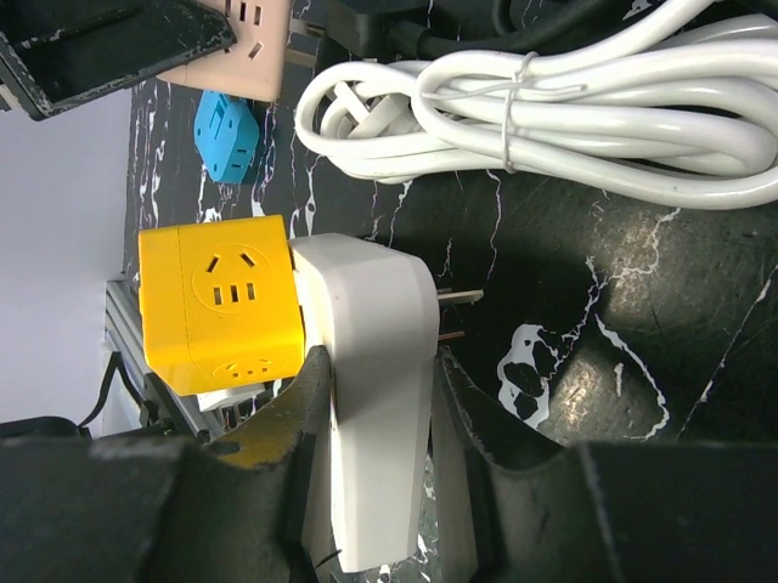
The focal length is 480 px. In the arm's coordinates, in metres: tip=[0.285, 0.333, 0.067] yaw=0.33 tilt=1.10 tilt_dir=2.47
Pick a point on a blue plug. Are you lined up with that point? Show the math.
Blue plug: pixel (225, 124)
Spot straight below the gripper: (495, 342)
Error right in the image ~ -0.198 m
Error up in the image ~ 0.131 m
Image right, in the arm's axes = (cos(yaw), sin(yaw)) = (cos(0.33), sin(0.33)) = (0.946, 0.324)
Image up, in the arm's axes = (-sin(yaw), cos(yaw)) = (-0.324, 0.946)
Move = error right * image right + error up * image up = -0.198 * (0.946, 0.324) + 0.131 * (-0.324, 0.946) = (-0.230, 0.060) m
Target = tip + move = (0.285, 0.333) + (-0.230, 0.060) = (0.055, 0.393) m
Distance to move = sqrt((-0.230)**2 + 0.060**2) = 0.238 m
Lined up (within 0.02 m)? 0.238 >= 0.02, so no
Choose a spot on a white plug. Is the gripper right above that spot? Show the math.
White plug: pixel (368, 296)
Spot straight below the gripper: (495, 342)
Error right in the image ~ 0.010 m, after correcting for the viewing angle (in raw pixels, the point is left of the landing spot)
Error up in the image ~ 0.020 m
Image right, in the arm's axes = (cos(yaw), sin(yaw)) = (cos(0.33), sin(0.33)) = (0.946, 0.324)
Image up, in the arm's axes = (-sin(yaw), cos(yaw)) = (-0.324, 0.946)
Move = error right * image right + error up * image up = 0.010 * (0.946, 0.324) + 0.020 * (-0.324, 0.946) = (0.003, 0.022) m
Target = tip + move = (0.285, 0.333) + (0.003, 0.022) = (0.288, 0.355) m
Distance to move = sqrt(0.003**2 + 0.022**2) = 0.022 m
Lined up (within 0.02 m)? 0.022 >= 0.02, so no
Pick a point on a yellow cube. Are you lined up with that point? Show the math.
Yellow cube: pixel (220, 309)
Spot straight below the gripper: (495, 342)
Error right in the image ~ -0.059 m
Error up in the image ~ 0.015 m
Image right, in the arm's axes = (cos(yaw), sin(yaw)) = (cos(0.33), sin(0.33)) = (0.946, 0.324)
Image up, in the arm's axes = (-sin(yaw), cos(yaw)) = (-0.324, 0.946)
Move = error right * image right + error up * image up = -0.059 * (0.946, 0.324) + 0.015 * (-0.324, 0.946) = (-0.061, -0.005) m
Target = tip + move = (0.285, 0.333) + (-0.061, -0.005) = (0.224, 0.328) m
Distance to move = sqrt((-0.061)**2 + (-0.005)**2) = 0.061 m
Lined up (within 0.02 m)? 0.061 >= 0.02, so no
